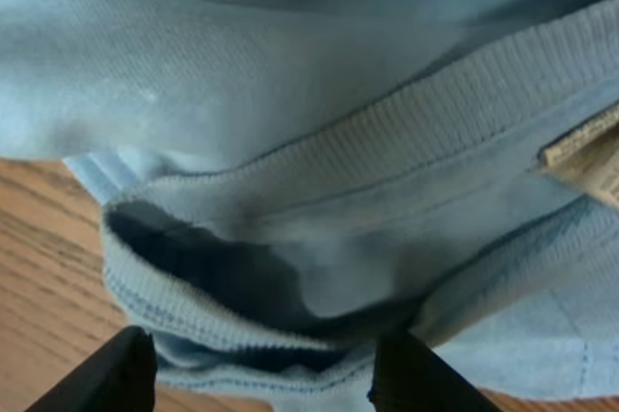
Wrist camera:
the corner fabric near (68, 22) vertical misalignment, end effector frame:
Up 5.3 centimetres.
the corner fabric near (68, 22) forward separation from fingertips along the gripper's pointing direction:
3.4 centimetres.
